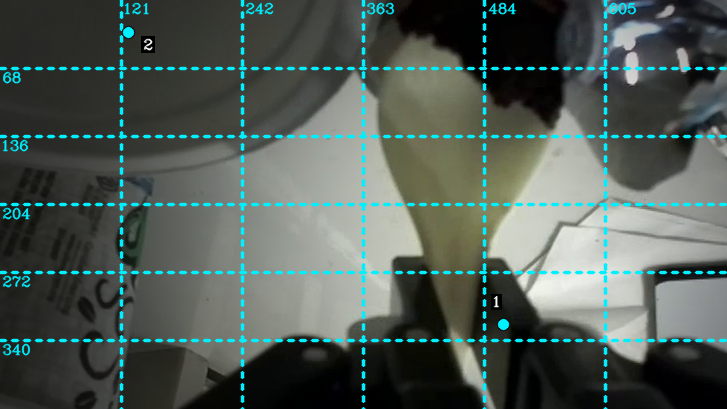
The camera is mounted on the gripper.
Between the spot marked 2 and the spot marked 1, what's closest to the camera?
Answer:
spot marked 1
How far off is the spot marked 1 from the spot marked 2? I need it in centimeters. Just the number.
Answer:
11.2
